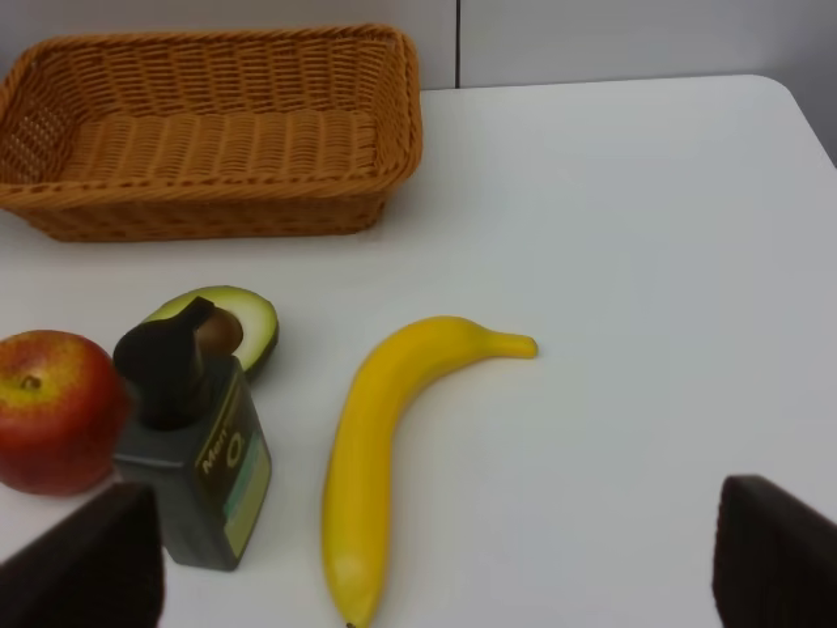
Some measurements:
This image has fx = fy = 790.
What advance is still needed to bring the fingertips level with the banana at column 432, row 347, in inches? 12.2 in
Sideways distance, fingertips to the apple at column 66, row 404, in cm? 17.5 cm left
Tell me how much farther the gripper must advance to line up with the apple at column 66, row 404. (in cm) 24.4 cm
